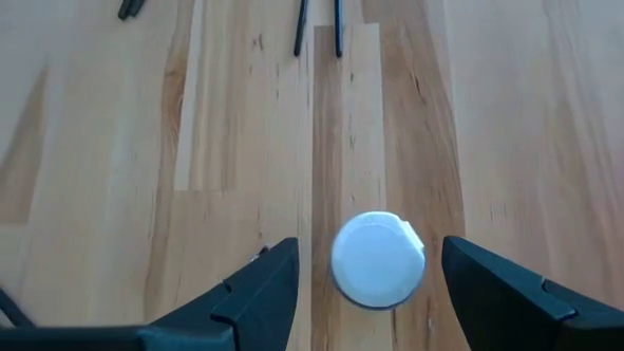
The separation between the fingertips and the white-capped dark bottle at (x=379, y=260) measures 12 mm.
